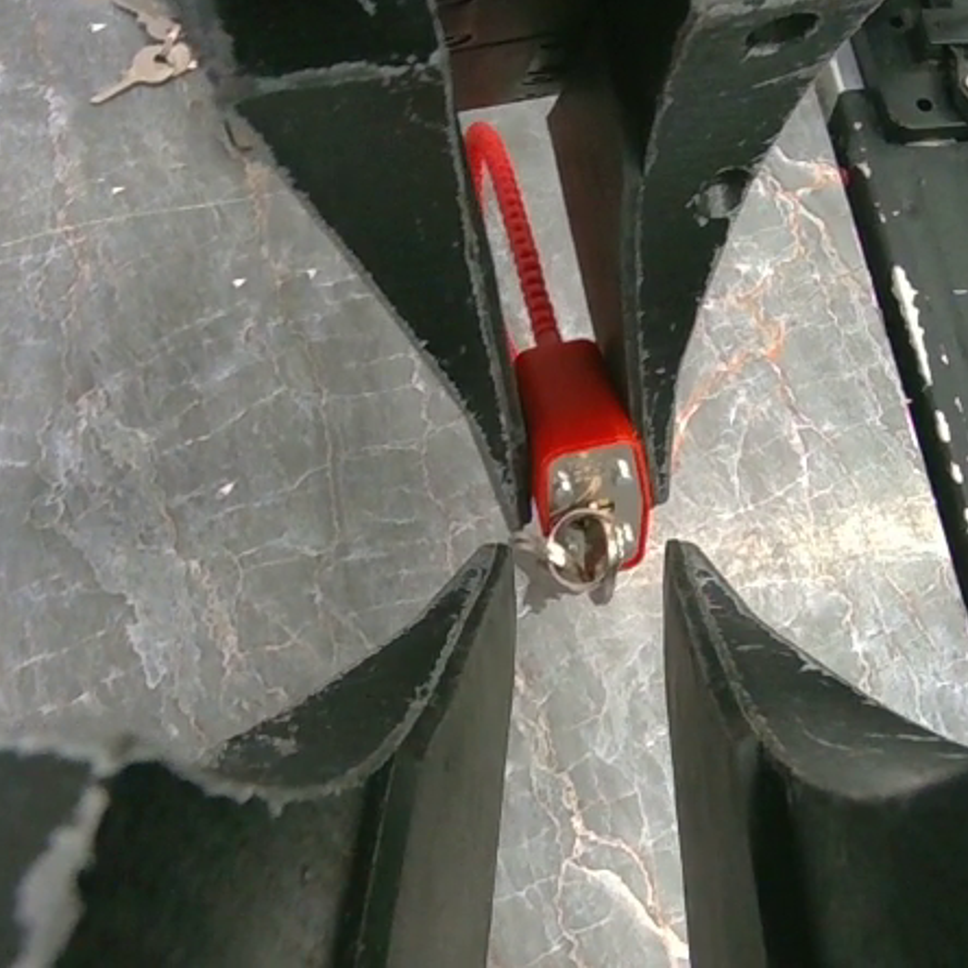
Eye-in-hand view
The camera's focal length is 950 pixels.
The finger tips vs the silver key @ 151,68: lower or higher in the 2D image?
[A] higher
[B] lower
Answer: [B]
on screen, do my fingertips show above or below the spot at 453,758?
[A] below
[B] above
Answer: [B]
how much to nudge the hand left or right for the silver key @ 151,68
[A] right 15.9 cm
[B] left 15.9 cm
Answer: [B]
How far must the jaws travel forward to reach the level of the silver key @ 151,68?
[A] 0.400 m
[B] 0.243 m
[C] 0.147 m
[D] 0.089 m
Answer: [B]
